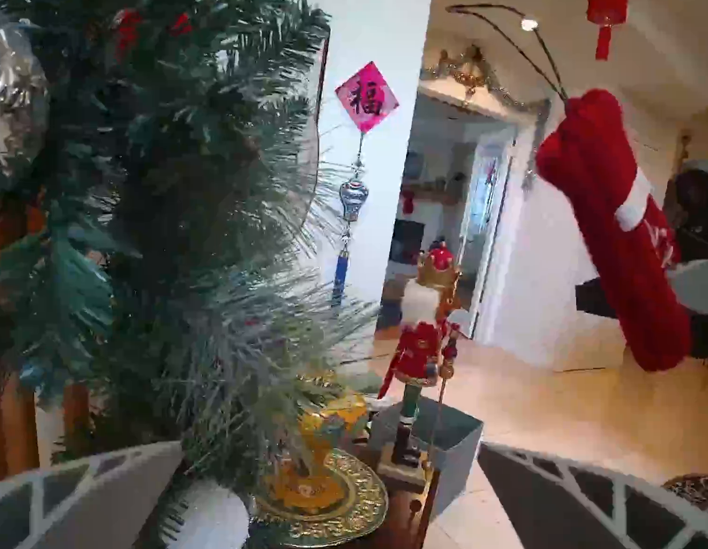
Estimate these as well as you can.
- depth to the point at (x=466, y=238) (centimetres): 424.1
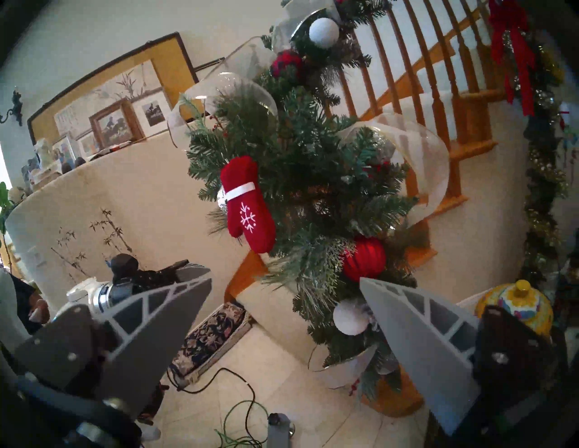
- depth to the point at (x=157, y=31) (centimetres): 135.9
